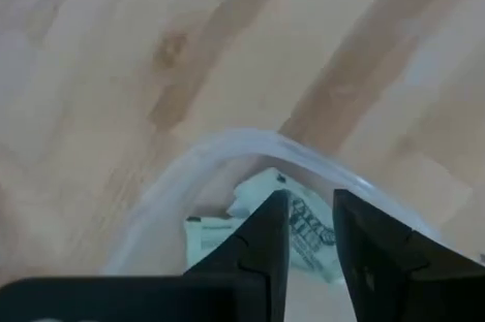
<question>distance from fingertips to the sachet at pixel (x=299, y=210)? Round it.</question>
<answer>3 centimeters</answer>
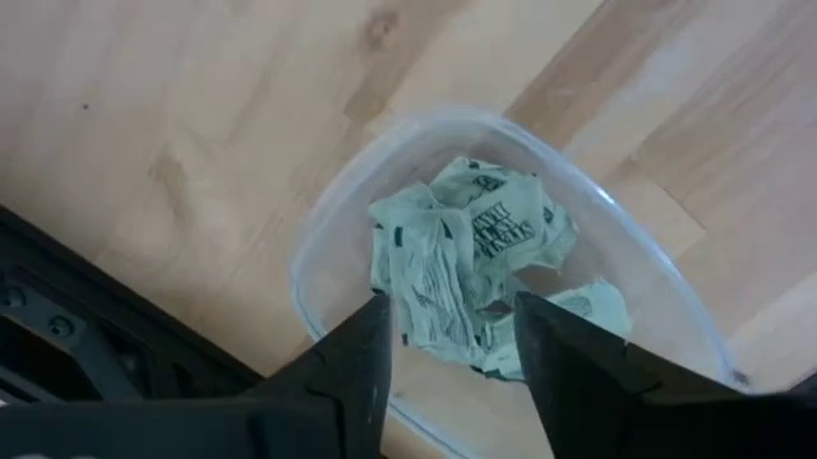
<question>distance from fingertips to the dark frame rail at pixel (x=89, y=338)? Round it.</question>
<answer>15 centimeters</answer>
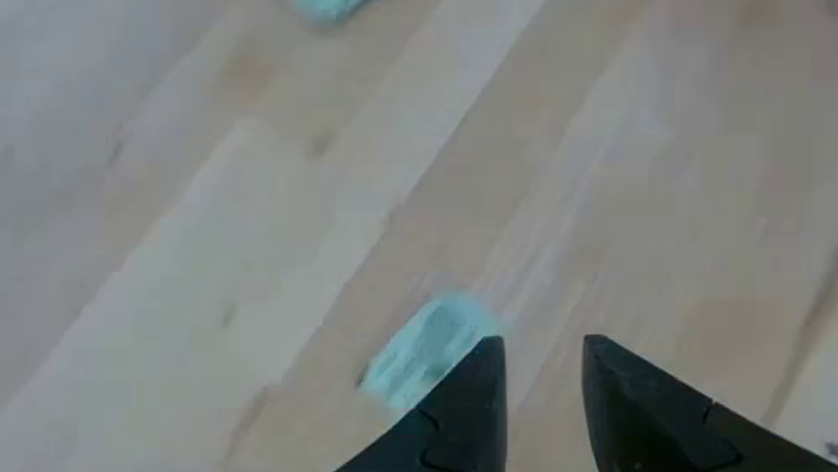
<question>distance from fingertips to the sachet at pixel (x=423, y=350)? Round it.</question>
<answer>13 centimeters</answer>
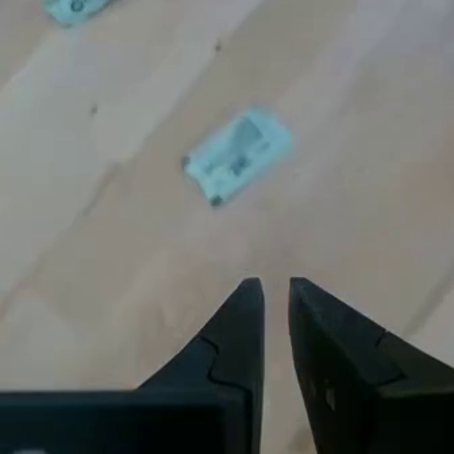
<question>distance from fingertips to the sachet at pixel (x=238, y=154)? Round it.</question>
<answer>15 centimeters</answer>
